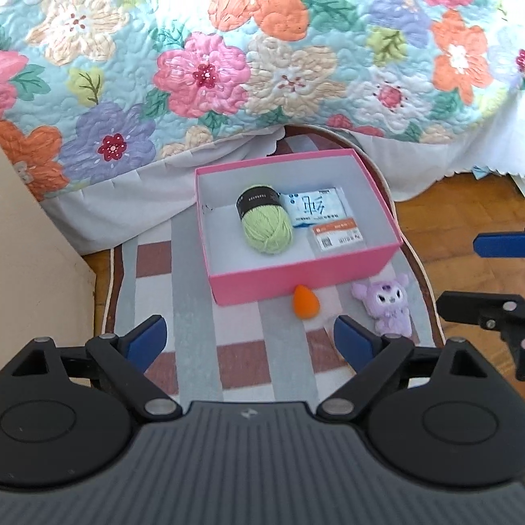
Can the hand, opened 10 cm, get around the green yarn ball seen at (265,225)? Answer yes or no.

yes

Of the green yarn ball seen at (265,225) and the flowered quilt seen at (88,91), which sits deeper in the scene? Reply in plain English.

Comparing the flowered quilt seen at (88,91) and the green yarn ball seen at (265,225), the more distant object is the green yarn ball.

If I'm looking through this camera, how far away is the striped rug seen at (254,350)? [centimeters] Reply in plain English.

The camera sees the striped rug seen at (254,350) at a depth of 42.3 cm.

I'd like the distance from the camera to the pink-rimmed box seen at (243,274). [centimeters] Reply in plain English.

Relative to the camera, the pink-rimmed box seen at (243,274) sits at a depth of 37.6 cm.

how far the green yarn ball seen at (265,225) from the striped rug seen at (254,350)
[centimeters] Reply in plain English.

A string stretched from the green yarn ball seen at (265,225) to the striped rug seen at (254,350) would measure 18.9 cm.

